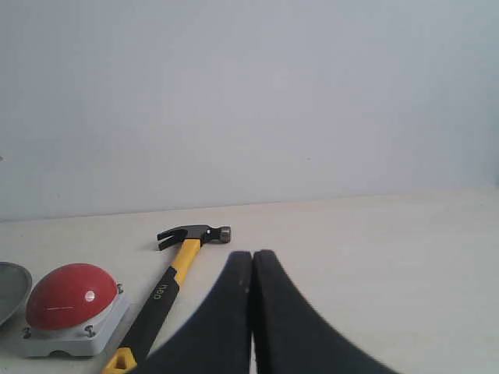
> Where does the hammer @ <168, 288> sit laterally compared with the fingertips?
9.4cm left
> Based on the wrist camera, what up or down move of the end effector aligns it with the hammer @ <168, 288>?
21.7cm down
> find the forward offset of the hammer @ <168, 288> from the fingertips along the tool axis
about 28.3cm
